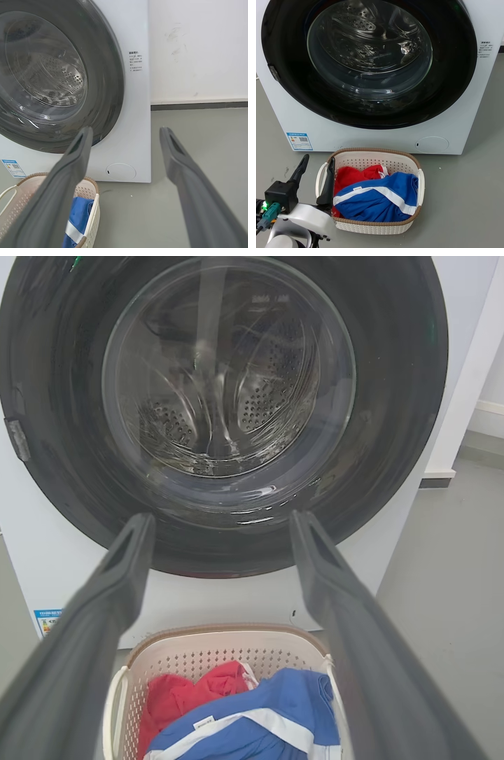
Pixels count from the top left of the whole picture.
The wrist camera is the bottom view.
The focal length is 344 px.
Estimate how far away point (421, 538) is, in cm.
101.8
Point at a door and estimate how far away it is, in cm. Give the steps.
Position in the image: (395, 396)
Opposite edges: (4, 417), (435, 417)
Size in pixels = 435 − 4 = 431 px
Actual size ≈ 48.4 cm
Distance = focal length × actual size ÷ size in pixels = 344 × 48.4 ÷ 431 = 38.6 cm
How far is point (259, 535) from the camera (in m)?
0.483
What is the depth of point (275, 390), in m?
0.456
